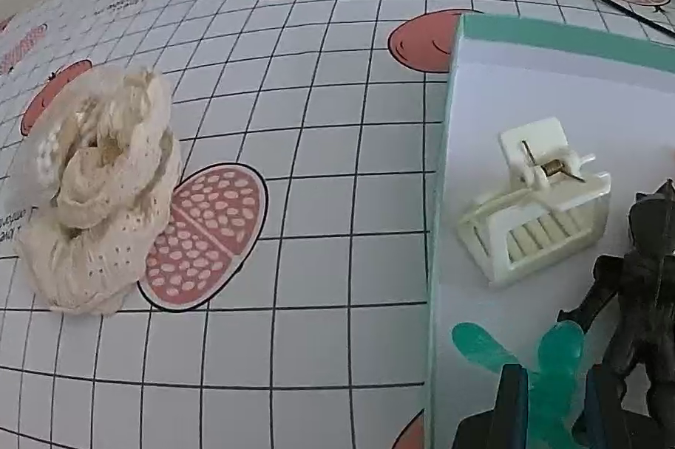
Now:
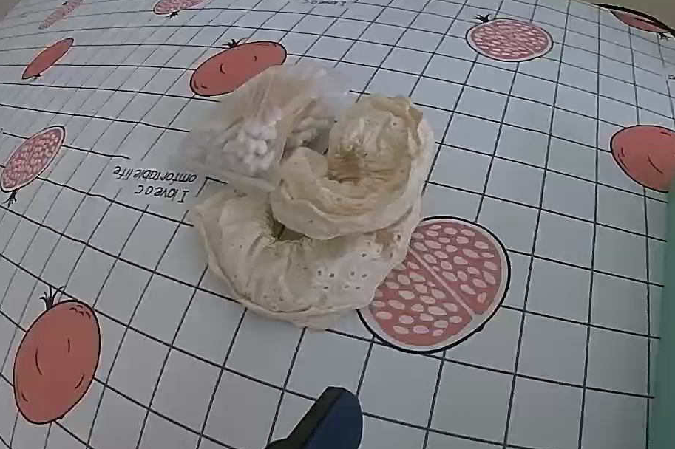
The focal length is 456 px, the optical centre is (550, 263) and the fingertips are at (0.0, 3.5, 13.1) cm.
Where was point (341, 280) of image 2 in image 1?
[110, 260]
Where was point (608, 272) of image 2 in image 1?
[375, 172]
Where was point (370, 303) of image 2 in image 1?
[145, 273]
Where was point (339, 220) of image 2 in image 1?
[89, 204]
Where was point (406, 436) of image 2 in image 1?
[183, 398]
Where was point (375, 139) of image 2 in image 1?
[120, 115]
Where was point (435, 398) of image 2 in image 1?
[204, 352]
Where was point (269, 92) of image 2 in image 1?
[55, 108]
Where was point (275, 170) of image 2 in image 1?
[58, 179]
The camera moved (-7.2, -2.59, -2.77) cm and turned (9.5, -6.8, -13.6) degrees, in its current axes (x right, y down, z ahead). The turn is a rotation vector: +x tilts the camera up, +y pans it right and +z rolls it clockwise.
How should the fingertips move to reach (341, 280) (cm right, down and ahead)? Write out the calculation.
In image 1: (110, 260)
Lens distortion: too large to triangulate
Depth by eye ≈ 15.9 cm
Right of the camera ≈ -7.9 cm
Down from the camera ≈ 0.7 cm
From the fingertips = (right, down, depth) − fingertips = (-7.9, 0.7, 15.9) − (0.0, 3.5, 13.1) = (-7.9, -2.8, 2.8) cm
Between the fingers? no
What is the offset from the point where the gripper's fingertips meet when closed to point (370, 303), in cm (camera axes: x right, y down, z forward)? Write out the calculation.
In image 1: (145, 273)
Lens distortion: too large to triangulate
Depth by eye ≈ 17.6 cm
Right of the camera ≈ -7.4 cm
Down from the camera ≈ 1.6 cm
From the fingertips = (right, down, depth) − fingertips = (-7.4, 1.6, 17.6) − (0.0, 3.5, 13.1) = (-7.4, -1.9, 4.5) cm
Between the fingers? no
